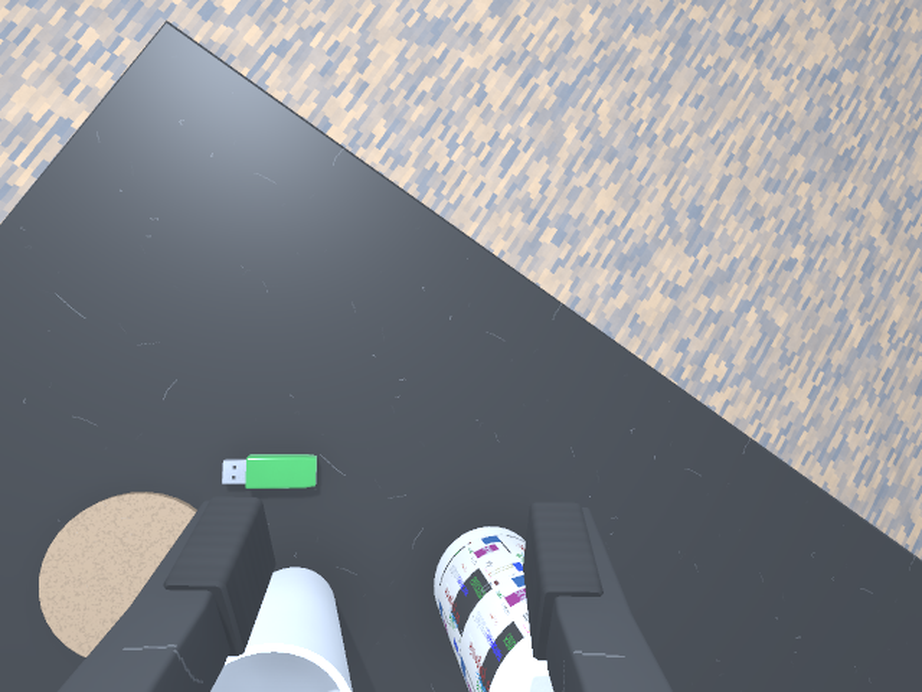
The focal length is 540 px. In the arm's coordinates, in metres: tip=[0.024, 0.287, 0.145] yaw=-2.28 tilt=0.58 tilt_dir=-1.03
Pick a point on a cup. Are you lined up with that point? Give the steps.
Cup: at (294, 630)
Spot straight below the gripper: (362, 417)
Offset right in the image ≈ -0.026 m
Offset up in the image ≈ -0.074 m
Image right, in the arm's axes = (cos(yaw), sin(yaw)) = (cos(-2.28), sin(-2.28)) = (-0.651, -0.759)
Image up, in the arm's axes = (-sin(yaw), cos(yaw)) = (0.759, -0.651)
Move = offset right · image right + offset up · image up = -0.026 · (-0.651, -0.759) + (-0.074) · (0.759, -0.651) = (-0.039, 0.068) m
Goal = tip + move = (0.024, 0.287) + (-0.039, 0.068) = (-0.015, 0.355) m
Distance to move = √((-0.039)² + 0.068²) = 0.078 m
Lined up (within 0.02 m)? 0.078 ≥ 0.02, so no
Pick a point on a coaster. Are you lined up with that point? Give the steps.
Coaster: at (105, 562)
Spot straight below the gripper: (362, 417)
Offset right in the image ≈ -0.126 m
Offset up in the image ≈ -0.073 m
Image right, in the arm's axes = (cos(yaw), sin(yaw)) = (cos(-2.28), sin(-2.28)) = (-0.651, -0.759)
Image up, in the arm's axes = (-sin(yaw), cos(yaw)) = (0.759, -0.651)
Move = offset right · image right + offset up · image up = -0.126 · (-0.651, -0.759) + (-0.073) · (0.759, -0.651) = (0.027, 0.143) m
Goal = tip + move = (0.024, 0.287) + (0.027, 0.143) = (0.051, 0.430) m
Distance to move = √(0.027² + 0.143²) = 0.146 m
Lined up (within 0.02 m)? 0.146 ≥ 0.02, so no
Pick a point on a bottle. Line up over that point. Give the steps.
Bottle: at (489, 611)
Spot straight below the gripper: (362, 417)
Offset right in the image ≈ 0.051 m
Offset up in the image ≈ -0.073 m
Image right, in the arm's axes = (cos(yaw), sin(yaw)) = (cos(-2.28), sin(-2.28)) = (-0.651, -0.759)
Image up, in the arm's axes = (-sin(yaw), cos(yaw)) = (0.759, -0.651)
Move = offset right · image right + offset up · image up = 0.051 · (-0.651, -0.759) + (-0.073) · (0.759, -0.651) = (-0.089, 0.009) m
Goal = tip + move = (0.024, 0.287) + (-0.089, 0.009) = (-0.065, 0.296) m
Distance to move = √((-0.089)² + 0.009²) = 0.089 m
Lined up to begin with (within 0.02 m)? 0.089 ≥ 0.02, so no
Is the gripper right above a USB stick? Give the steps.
USB stick: at (271, 472)
Spot straight below the gripper: (362, 417)
Offset right in the image ≈ -0.047 m
Offset up in the image ≈ -0.028 m
Image right, in the arm's axes = (cos(yaw), sin(yaw)) = (cos(-2.28), sin(-2.28)) = (-0.651, -0.759)
Image up, in the arm's axes = (-sin(yaw), cos(yaw)) = (0.759, -0.651)
Move = offset right · image right + offset up · image up = -0.047 · (-0.651, -0.759) + (-0.028) · (0.759, -0.651) = (0.009, 0.054) m
Goal = tip + move = (0.024, 0.287) + (0.009, 0.054) = (0.033, 0.341) m
Distance to move = √(0.009² + 0.054²) = 0.055 m
Lined up (within 0.02 m)? 0.055 ≥ 0.02, so no
